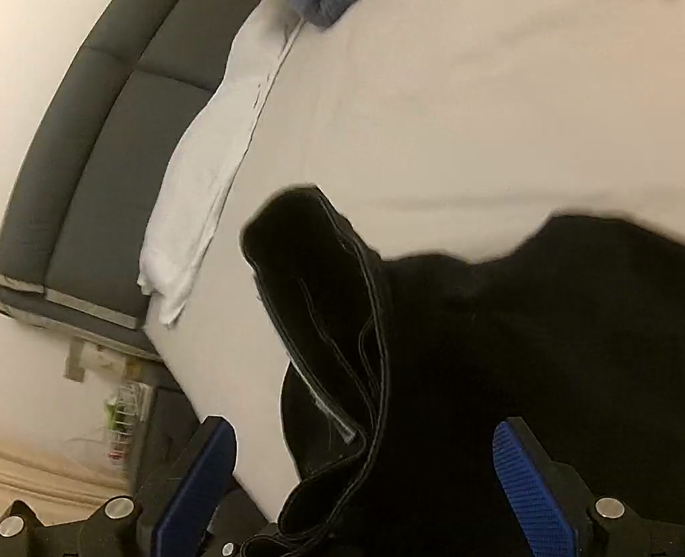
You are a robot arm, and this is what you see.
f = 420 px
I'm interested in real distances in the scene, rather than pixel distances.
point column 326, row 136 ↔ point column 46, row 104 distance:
55.3 inches
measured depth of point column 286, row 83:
35.0 inches
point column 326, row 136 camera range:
22.0 inches
